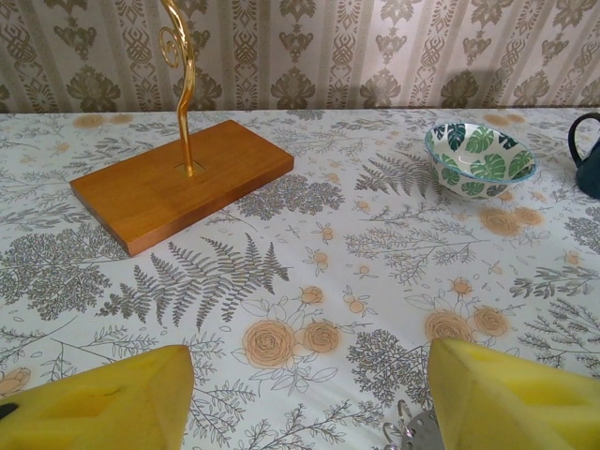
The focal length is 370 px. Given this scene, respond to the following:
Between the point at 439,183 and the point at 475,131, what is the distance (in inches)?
3.15

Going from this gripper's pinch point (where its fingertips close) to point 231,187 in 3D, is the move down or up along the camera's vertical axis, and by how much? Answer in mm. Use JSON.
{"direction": "up", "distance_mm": 74}

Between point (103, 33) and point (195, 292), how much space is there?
0.38 m

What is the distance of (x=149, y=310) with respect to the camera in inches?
11.52

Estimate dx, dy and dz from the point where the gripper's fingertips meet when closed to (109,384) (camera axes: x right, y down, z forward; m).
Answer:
(-0.040, -0.003, -0.022)

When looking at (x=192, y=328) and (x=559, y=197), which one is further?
(x=559, y=197)

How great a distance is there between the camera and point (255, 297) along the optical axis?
1.017 feet

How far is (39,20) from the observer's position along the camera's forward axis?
0.44 meters

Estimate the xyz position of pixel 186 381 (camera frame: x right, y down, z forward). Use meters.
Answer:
(-0.029, 0.038, 0.090)

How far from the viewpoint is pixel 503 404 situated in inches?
2.41

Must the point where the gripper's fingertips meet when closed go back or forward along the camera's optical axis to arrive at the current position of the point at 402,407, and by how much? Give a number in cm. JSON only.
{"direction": "forward", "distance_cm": 15.9}

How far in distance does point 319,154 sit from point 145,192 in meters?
0.22

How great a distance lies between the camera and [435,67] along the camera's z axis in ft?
1.88

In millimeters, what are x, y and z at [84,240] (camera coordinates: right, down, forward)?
(-206, 14, 341)

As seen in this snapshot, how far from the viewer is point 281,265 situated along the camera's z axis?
0.34 metres

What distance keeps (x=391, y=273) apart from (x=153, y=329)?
21.0 cm

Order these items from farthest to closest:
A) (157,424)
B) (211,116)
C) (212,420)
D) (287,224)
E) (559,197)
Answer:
(211,116) → (559,197) → (287,224) → (212,420) → (157,424)

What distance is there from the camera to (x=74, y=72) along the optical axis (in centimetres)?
48.8

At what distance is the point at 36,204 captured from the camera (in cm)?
37.1

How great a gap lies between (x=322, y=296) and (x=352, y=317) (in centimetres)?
3.1

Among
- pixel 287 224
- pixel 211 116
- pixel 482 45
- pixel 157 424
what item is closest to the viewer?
pixel 157 424

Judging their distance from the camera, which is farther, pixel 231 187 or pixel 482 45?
pixel 482 45

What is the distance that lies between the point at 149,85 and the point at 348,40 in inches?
11.49

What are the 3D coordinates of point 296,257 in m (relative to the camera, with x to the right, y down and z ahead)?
(-0.006, 0.030, 0.346)

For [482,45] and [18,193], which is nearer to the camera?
[18,193]

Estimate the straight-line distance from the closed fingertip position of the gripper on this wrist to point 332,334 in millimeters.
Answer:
204

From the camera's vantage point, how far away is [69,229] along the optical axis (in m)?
0.35
